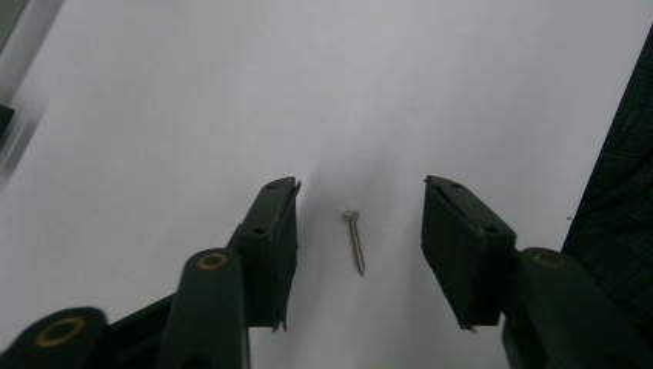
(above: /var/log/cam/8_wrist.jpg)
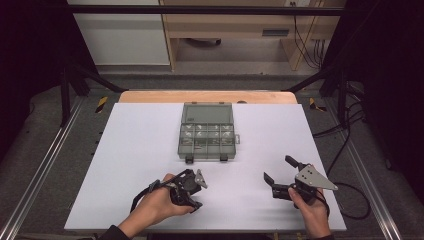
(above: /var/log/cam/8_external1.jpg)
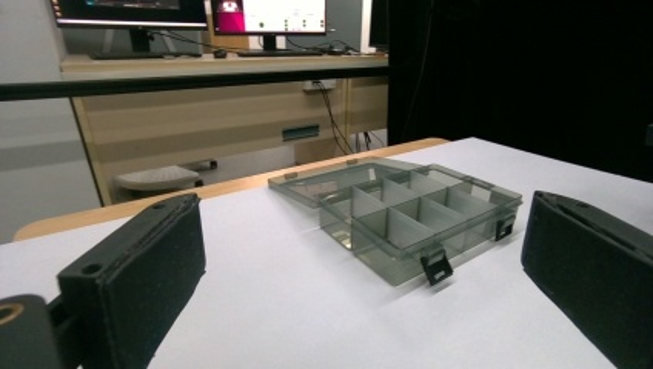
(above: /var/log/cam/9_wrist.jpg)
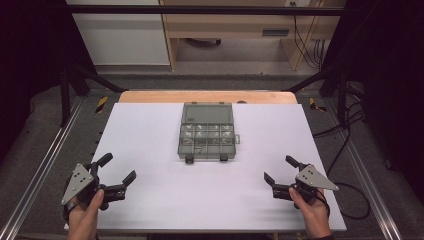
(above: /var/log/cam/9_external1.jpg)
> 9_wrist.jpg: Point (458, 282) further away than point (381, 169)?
No.
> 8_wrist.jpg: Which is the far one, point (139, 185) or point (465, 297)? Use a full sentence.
Of point (139, 185) and point (465, 297), the one sitting further away is point (139, 185).
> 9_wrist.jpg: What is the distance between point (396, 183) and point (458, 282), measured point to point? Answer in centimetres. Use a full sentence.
The segment joining point (396, 183) and point (458, 282) has a length of 13.7 centimetres.
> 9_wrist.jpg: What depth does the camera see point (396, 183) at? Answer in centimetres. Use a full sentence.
As far as I can tell, point (396, 183) is 39.9 centimetres from the camera.
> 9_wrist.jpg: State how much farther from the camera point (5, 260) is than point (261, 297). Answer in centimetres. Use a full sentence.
The depth offset of point (5, 260) relative to point (261, 297) is 4.5 centimetres.
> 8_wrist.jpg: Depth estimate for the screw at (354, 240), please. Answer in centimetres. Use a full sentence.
The screw at (354, 240) has a depth from the camera of 12.4 centimetres.
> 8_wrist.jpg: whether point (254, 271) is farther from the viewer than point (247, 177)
No.
